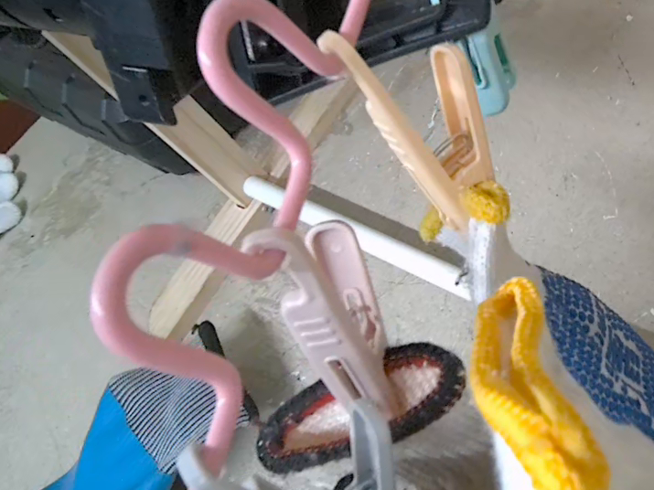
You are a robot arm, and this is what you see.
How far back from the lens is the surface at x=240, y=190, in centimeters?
About 46.5 centimeters.
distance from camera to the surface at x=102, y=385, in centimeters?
About 48.5 centimeters.
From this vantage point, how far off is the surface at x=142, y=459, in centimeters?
Estimated at 37.0 centimeters.
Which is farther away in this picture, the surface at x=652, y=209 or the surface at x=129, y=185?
The surface at x=129, y=185, I'd say.
